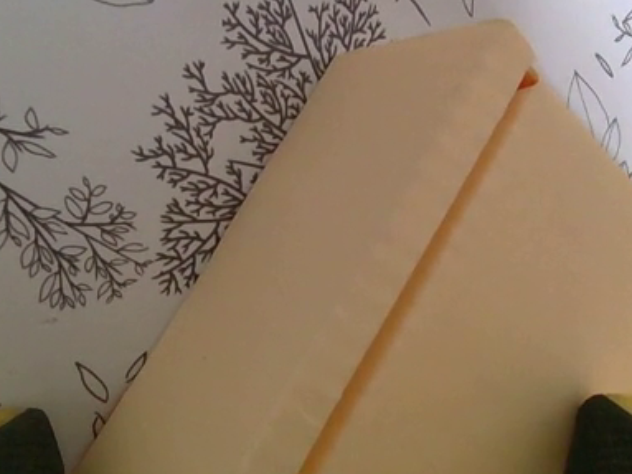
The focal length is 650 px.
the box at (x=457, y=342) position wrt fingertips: 1.8 centimeters to the right, 2.1 centimeters up, 0.6 centimeters back
